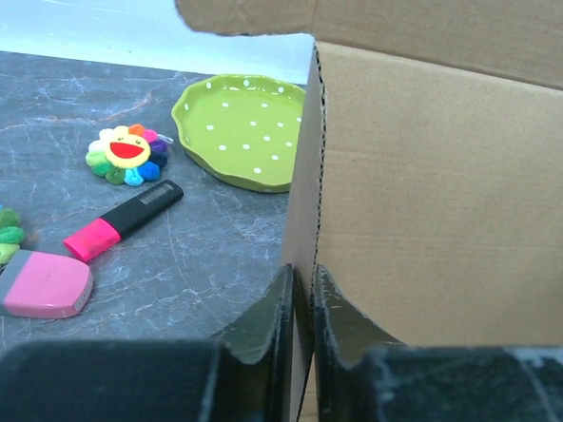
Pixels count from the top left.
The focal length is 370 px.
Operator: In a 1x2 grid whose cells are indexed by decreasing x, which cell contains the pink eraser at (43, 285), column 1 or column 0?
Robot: column 1
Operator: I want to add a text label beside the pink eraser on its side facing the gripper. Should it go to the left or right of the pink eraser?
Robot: right
